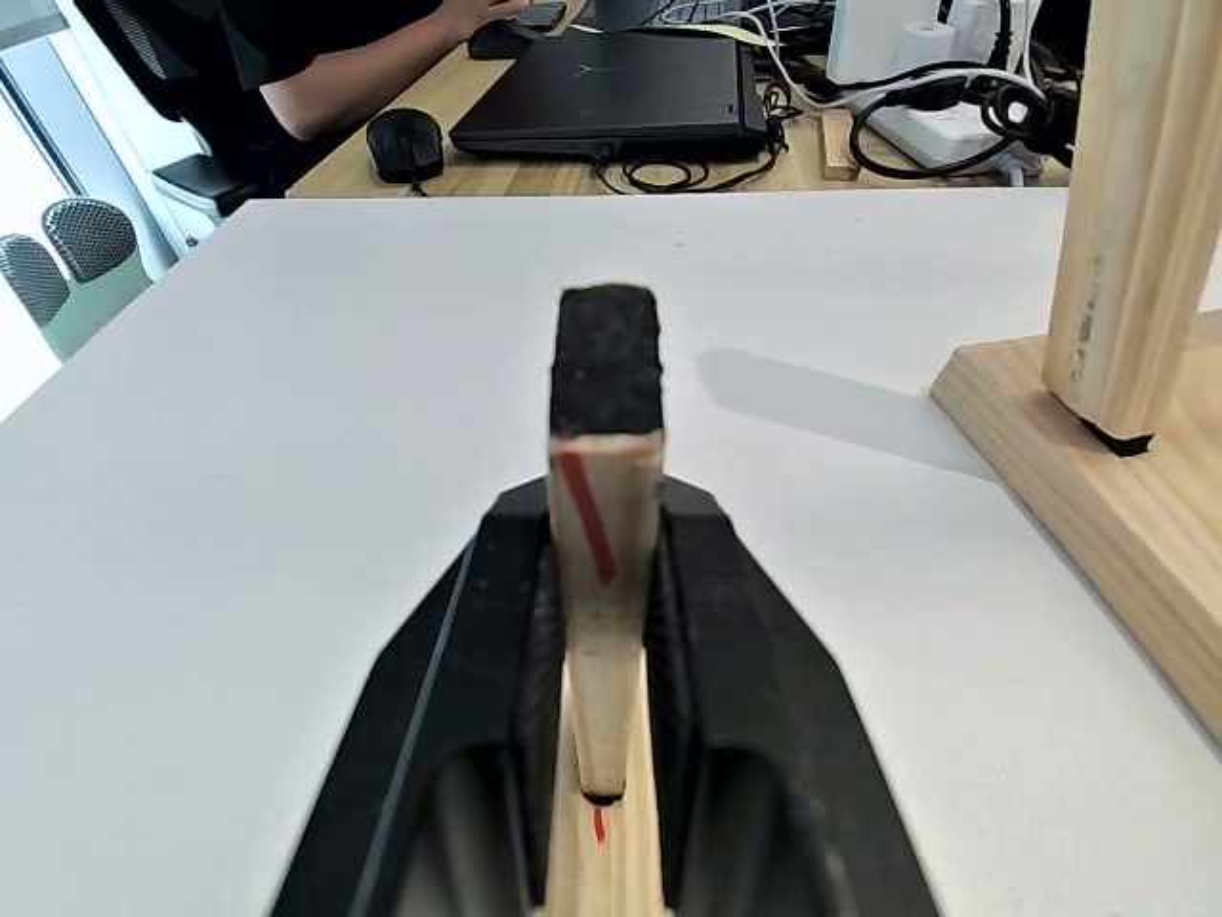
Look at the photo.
1. width check, the loose leg near (x=608, y=518) vs 3 cm: is it wider
No
